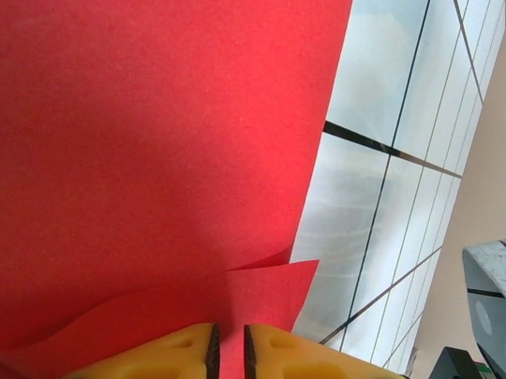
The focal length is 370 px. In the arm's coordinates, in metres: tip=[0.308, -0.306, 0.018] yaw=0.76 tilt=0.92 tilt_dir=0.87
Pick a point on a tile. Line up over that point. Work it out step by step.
Tile: at (389, 7)
Where the gripper would land: (211, 329)
Error right in the picture ≈ 0.110 m
Error up in the picture ≈ 0.086 m
Picture right, in the arm's axes = (cos(yaw), sin(yaw)) = (cos(0.76), sin(0.76)) = (0.725, 0.689)
Picture up, in the arm's axes = (-sin(yaw), cos(yaw)) = (-0.689, 0.725)
Move = error right × picture right + error up × picture up = 0.110 × (0.725, 0.689) + 0.086 × (-0.689, 0.725) = (0.020, 0.138) m
Goal = tip + move = (0.308, -0.306) + (0.020, 0.138) = (0.328, -0.168) m
Length of the move = √(0.020² + 0.138²) = 0.139 m
Lined up before the move (within 0.02 m)? 0.139 ≥ 0.02, so no
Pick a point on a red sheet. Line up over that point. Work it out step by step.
Red sheet: at (137, 123)
Where the gripper would land: (211, 329)
Error right in the picture ≈ -0.018 m
Error up in the picture ≈ 0.055 m
Picture right, in the arm's axes = (cos(yaw), sin(yaw)) = (cos(0.76), sin(0.76)) = (0.725, 0.689)
Picture up, in the arm's axes = (-sin(yaw), cos(yaw)) = (-0.689, 0.725)
Move = error right × picture right + error up × picture up = -0.018 × (0.725, 0.689) + 0.055 × (-0.689, 0.725) = (-0.051, 0.027) m
Goal = tip + move = (0.308, -0.306) + (-0.051, 0.027) = (0.257, -0.279) m
Length of the move = √((-0.051)² + 0.027²) = 0.058 m
Lined up before the move (within 0.02 m)? 0.058 ≥ 0.02, so no
